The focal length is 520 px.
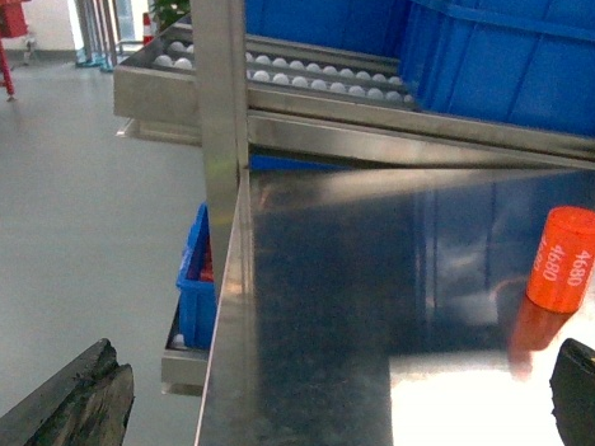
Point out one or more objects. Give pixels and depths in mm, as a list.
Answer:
- capacitor (566,258): 427 mm

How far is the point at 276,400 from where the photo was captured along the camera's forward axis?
36.0 centimetres

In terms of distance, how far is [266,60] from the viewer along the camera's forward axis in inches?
43.04

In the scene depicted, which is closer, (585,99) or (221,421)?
(221,421)

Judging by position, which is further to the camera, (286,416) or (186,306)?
(186,306)

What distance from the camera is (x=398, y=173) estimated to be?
740mm

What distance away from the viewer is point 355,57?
1184 millimetres

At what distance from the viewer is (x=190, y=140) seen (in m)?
0.76

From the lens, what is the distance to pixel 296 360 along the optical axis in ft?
1.31

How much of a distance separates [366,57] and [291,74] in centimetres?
24.7

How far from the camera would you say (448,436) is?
33.5 centimetres

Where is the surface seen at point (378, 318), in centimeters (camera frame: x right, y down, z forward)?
(7.1, 8.4, 44.8)

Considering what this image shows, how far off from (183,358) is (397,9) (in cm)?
90.8

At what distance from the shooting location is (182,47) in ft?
3.53

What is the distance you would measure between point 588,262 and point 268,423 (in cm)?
29.5

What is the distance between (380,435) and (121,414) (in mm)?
275

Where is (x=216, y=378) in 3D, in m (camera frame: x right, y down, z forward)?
(-0.061, 0.117, 0.379)

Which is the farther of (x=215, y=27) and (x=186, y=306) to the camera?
(x=186, y=306)
